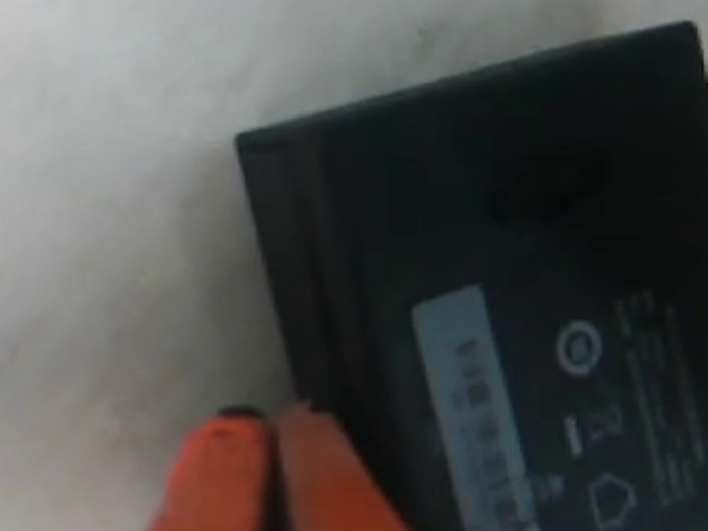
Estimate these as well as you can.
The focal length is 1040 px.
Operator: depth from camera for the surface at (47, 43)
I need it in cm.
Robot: 12.1cm.
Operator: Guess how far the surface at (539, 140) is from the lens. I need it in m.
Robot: It's roughly 0.119m from the lens.
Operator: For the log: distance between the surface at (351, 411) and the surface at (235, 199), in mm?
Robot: Straight line: 33mm.
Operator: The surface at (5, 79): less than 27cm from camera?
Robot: Yep
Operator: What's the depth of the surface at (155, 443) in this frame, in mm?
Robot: Roughly 129mm from the viewpoint.
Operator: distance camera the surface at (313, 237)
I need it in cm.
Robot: 11.2cm.
